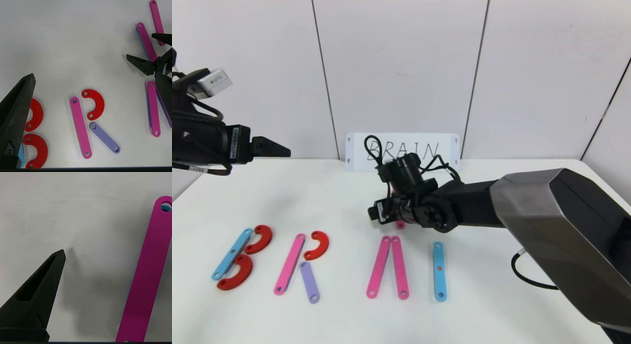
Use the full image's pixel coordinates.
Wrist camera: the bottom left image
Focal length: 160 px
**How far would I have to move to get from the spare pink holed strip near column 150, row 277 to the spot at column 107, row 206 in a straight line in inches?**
About 3 in.

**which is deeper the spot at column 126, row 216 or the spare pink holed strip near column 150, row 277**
The spot at column 126, row 216.

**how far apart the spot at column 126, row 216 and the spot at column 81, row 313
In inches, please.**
About 4 in.

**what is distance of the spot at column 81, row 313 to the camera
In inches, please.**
About 5 in.

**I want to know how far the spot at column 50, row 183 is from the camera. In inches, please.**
About 6 in.

